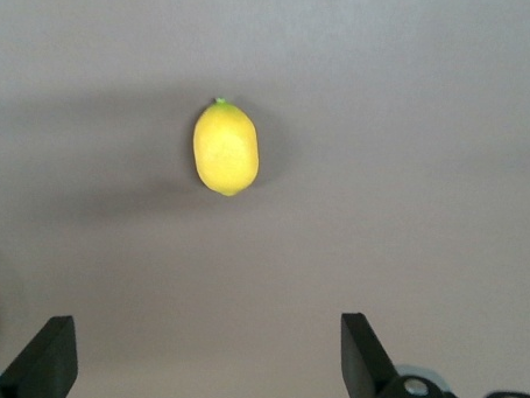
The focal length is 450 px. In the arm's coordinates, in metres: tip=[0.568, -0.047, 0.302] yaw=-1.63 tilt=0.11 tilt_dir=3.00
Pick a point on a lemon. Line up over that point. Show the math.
Lemon: at (225, 146)
Going straight down, the gripper lands at: (226, 159)
Gap right in the picture ≈ -0.001 m
Gap up in the picture ≈ 0.012 m
Picture right, in the arm's axes = (cos(yaw), sin(yaw)) = (cos(-1.63), sin(-1.63)) = (-0.059, -0.998)
Picture up, in the arm's axes = (-sin(yaw), cos(yaw)) = (0.998, -0.059)
Move = gap right × picture right + gap up × picture up = -0.001 × (-0.059, -0.998) + 0.012 × (0.998, -0.059) = (0.012, 0.000) m
New position = tip + move = (0.568, -0.047) + (0.012, 0.000) = (0.580, -0.047) m
Distance to move = √(0.012² + 0.000²) = 0.012 m
Lined up before the move (within 0.02 m)? 0.012 < 0.02, so yes
